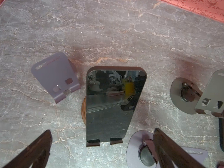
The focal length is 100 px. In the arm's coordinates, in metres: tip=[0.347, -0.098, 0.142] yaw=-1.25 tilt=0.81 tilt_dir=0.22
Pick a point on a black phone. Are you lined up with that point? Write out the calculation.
Black phone: at (115, 104)
Spot straight below the gripper: (97, 127)
Error right in the picture ≈ 0.022 m
Error up in the picture ≈ 0.029 m
Picture right, in the arm's axes = (cos(yaw), sin(yaw)) = (cos(-1.25), sin(-1.25)) = (0.315, -0.949)
Picture up, in the arm's axes = (-sin(yaw), cos(yaw)) = (0.949, 0.315)
Move = error right · picture right + error up · picture up = 0.022 · (0.315, -0.949) + 0.029 · (0.949, 0.315) = (0.034, -0.012) m
Target = tip + move = (0.347, -0.098) + (0.034, -0.012) = (0.381, -0.110) m
Length of the move = √(0.034² + (-0.012)²) = 0.036 m
Lined up (within 0.02 m)? 0.036 ≥ 0.02, so no
